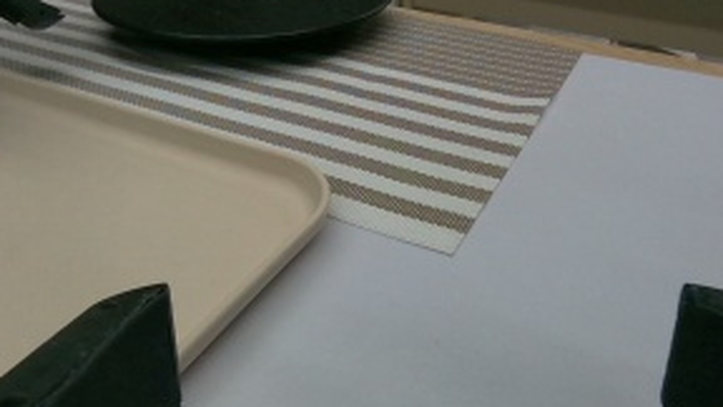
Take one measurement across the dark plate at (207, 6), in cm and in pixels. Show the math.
True span ≈ 19.0 cm
Edge pixels: (94, 6), (385, 6)
Span in the image = 385 − 94 = 291 px
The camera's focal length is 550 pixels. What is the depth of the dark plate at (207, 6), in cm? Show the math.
Depth = focal length × true span / span in the image = 550 × 19.0 / 291 = 35.9 cm
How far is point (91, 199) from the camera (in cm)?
22.3
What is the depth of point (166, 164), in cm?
24.5
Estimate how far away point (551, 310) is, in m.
0.184
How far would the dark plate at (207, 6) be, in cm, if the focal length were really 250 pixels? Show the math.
Depth = focal length × true span / span in the image = 250 × 19.0 / 291 = 16.3 cm
